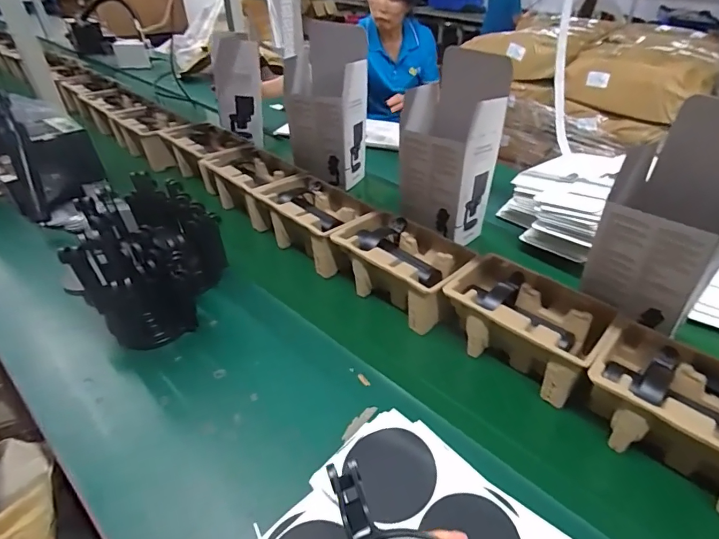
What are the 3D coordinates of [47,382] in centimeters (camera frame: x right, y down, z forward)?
(-43.1, 15.7, 64.5)

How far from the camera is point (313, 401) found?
1.944 ft

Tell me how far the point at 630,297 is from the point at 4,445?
1277 mm

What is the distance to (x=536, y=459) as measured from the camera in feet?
1.70

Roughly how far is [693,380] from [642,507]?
165mm

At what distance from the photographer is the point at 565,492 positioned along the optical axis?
48.7 cm

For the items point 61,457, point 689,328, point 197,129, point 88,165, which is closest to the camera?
point 61,457

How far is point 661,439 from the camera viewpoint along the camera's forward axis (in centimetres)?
50.3

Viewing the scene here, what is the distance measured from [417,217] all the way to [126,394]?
1.925 feet

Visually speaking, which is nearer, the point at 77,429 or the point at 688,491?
the point at 688,491

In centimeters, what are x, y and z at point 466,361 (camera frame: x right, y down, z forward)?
(16.9, 14.4, 65.7)

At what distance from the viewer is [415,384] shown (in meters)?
0.66

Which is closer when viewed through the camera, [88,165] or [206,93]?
[88,165]

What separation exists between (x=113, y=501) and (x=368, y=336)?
387 millimetres

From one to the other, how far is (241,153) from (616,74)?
5.057 feet

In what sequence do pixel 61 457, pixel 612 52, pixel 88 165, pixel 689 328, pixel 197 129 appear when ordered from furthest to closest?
pixel 612 52 → pixel 197 129 → pixel 88 165 → pixel 689 328 → pixel 61 457

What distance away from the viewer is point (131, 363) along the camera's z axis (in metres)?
0.67

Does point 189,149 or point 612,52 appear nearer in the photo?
point 189,149

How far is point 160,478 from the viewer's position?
0.53 meters

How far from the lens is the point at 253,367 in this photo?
0.65 metres

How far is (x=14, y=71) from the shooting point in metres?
2.25

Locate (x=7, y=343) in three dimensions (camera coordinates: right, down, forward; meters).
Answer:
(-0.530, 0.112, 0.709)

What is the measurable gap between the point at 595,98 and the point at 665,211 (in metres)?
1.28
